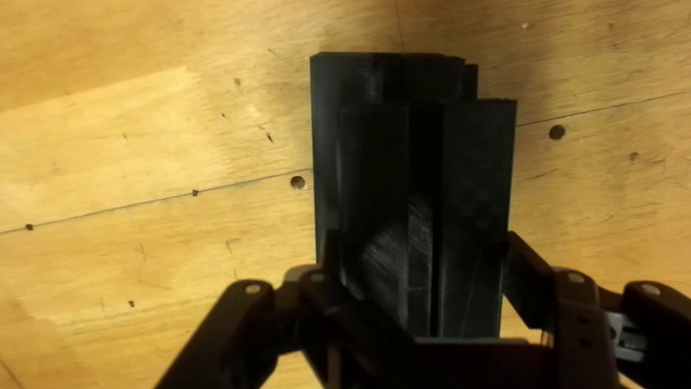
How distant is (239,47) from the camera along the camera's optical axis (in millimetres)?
223

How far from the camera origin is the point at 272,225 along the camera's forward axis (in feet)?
0.89

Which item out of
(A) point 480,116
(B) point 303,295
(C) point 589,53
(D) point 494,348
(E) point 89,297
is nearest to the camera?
(D) point 494,348

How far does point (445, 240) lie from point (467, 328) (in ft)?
0.13

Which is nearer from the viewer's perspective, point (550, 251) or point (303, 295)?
point (303, 295)

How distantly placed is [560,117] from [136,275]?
12.02 inches

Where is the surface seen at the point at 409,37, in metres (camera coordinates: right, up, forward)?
(0.034, 0.087, 0.216)

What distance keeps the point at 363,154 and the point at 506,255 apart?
0.07 metres

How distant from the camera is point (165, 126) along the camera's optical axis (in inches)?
9.64

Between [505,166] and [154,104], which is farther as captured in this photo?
[154,104]

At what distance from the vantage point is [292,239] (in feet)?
0.90

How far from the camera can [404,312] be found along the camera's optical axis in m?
0.16

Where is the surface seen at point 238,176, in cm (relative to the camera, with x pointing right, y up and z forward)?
(-7.0, 1.3, 25.6)

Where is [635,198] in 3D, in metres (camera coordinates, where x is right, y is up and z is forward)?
(0.180, -0.001, 0.248)

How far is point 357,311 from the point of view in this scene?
9.7cm

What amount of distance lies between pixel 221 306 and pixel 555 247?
9.27 inches

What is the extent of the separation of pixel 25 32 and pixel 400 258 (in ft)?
0.81

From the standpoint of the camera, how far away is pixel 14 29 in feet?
0.74

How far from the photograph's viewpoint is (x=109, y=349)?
0.33m

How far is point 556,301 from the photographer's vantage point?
103 mm

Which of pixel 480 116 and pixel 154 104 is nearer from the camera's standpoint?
pixel 480 116

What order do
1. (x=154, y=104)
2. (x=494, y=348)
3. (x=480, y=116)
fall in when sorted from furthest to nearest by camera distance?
(x=154, y=104), (x=480, y=116), (x=494, y=348)

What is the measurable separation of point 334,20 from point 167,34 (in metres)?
0.10
